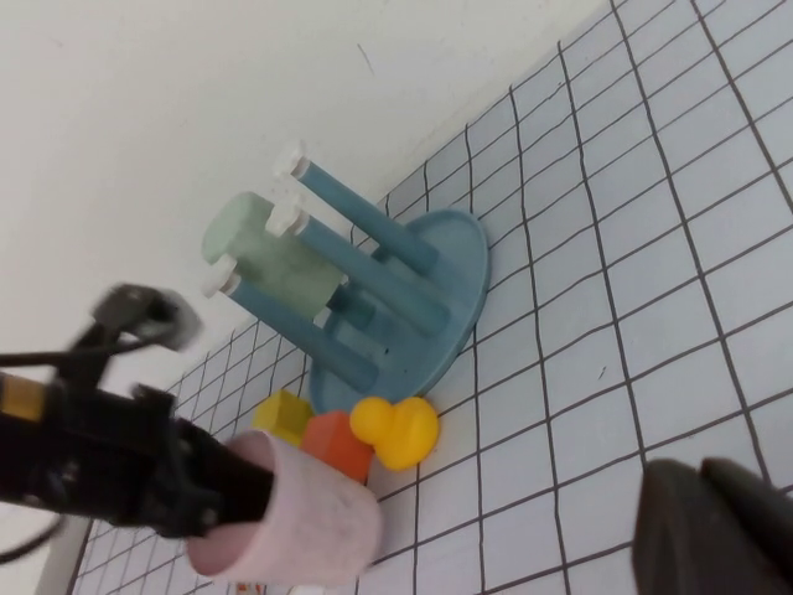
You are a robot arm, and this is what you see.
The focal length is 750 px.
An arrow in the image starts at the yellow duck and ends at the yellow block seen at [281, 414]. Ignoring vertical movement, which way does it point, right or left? left
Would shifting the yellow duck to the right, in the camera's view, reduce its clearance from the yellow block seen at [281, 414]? no
